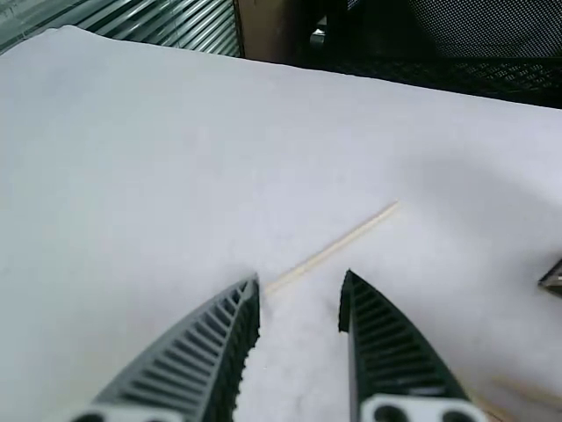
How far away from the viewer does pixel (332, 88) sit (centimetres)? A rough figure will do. about 38 cm
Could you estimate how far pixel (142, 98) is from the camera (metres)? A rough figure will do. about 0.37 m
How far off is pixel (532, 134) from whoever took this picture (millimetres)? about 328 mm
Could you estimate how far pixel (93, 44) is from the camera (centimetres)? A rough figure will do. about 42 cm
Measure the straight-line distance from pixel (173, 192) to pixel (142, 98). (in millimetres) about 126 mm
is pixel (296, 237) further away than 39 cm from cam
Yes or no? no
